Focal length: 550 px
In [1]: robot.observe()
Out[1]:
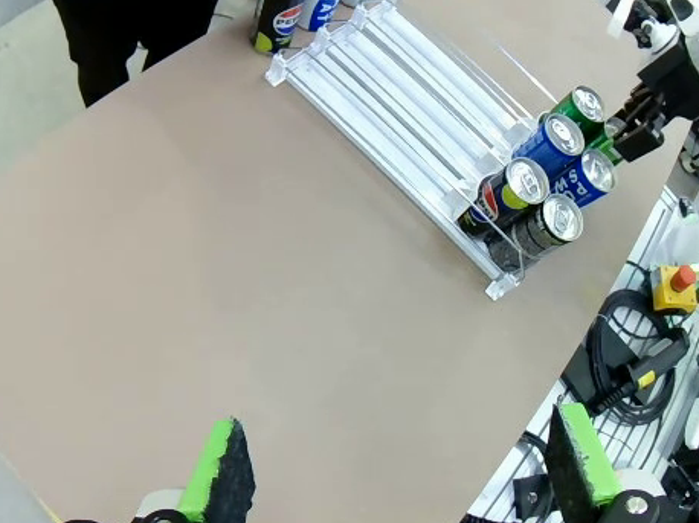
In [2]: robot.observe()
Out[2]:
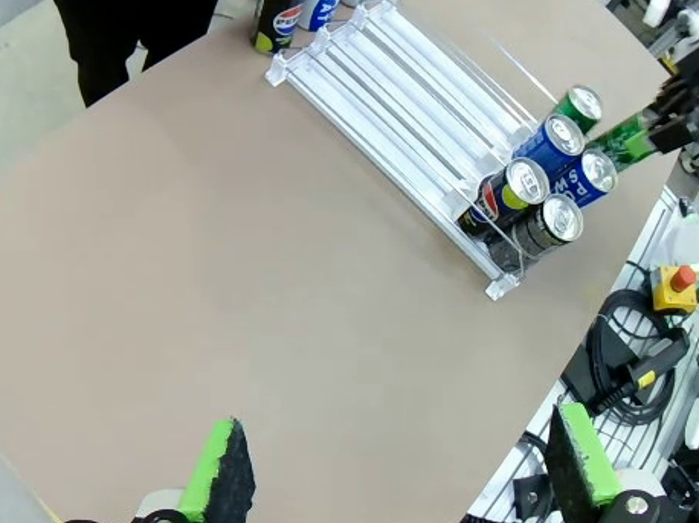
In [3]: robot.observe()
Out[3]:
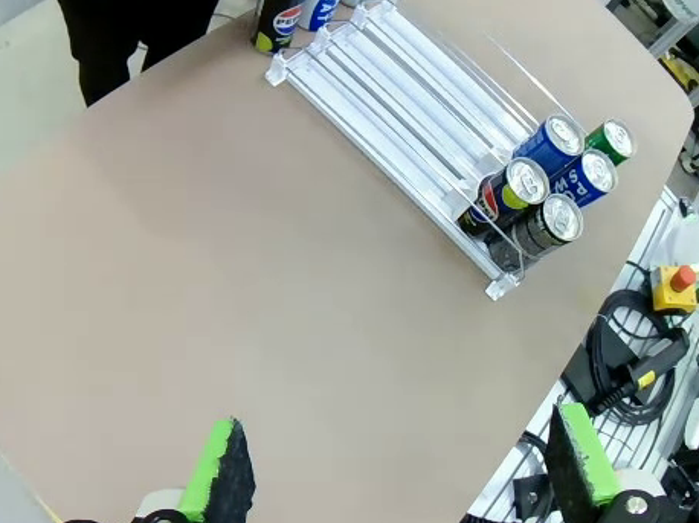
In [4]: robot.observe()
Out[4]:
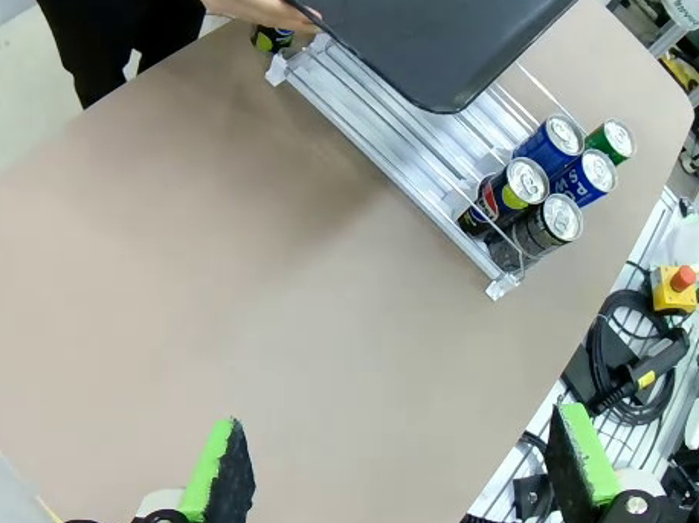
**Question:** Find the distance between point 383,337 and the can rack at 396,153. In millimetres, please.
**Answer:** roughly 221 millimetres

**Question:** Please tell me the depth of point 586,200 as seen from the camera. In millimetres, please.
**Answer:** roughly 580 millimetres

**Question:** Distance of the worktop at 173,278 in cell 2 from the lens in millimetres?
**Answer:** roughly 523 millimetres

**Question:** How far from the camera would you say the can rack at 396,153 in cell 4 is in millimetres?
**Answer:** roughly 644 millimetres

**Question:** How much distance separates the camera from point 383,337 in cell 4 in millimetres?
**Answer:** roughly 570 millimetres

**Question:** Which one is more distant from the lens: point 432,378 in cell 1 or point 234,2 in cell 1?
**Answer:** point 234,2 in cell 1

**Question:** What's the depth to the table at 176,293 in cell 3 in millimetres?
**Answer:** roughly 520 millimetres

